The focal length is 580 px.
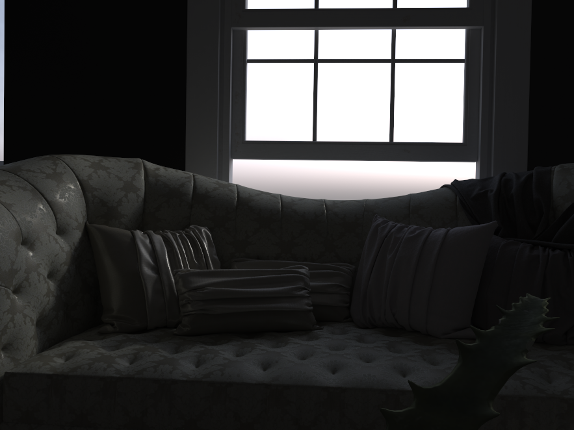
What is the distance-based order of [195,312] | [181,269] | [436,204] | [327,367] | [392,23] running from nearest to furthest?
[327,367]
[195,312]
[181,269]
[436,204]
[392,23]

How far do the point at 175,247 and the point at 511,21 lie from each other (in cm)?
211

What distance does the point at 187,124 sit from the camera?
3.19 meters

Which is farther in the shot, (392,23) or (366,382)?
(392,23)

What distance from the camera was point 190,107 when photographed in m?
3.19

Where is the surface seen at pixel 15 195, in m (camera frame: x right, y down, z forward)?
(-0.96, -0.07, 2.05)

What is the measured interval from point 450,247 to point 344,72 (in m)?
1.42

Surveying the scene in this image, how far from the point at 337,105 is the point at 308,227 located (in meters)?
0.93

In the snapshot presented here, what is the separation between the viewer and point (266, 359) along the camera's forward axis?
1811 millimetres

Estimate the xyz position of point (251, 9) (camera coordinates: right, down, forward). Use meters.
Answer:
(-0.19, -1.13, 3.18)

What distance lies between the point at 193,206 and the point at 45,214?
2.19 ft

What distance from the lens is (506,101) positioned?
119 inches

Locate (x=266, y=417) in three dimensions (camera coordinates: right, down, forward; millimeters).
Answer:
(-57, 577, 1638)

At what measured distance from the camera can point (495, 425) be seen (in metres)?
1.57

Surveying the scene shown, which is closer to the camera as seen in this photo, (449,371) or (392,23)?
(449,371)

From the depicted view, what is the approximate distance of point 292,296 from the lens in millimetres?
2183

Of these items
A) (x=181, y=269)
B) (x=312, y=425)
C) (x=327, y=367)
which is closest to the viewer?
(x=312, y=425)

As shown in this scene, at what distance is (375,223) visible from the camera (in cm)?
245

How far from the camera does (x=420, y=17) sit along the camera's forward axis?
3086 mm

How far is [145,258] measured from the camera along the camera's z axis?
224 centimetres

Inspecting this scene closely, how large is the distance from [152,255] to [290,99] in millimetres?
1373

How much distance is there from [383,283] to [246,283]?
0.54m

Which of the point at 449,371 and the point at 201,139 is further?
the point at 201,139
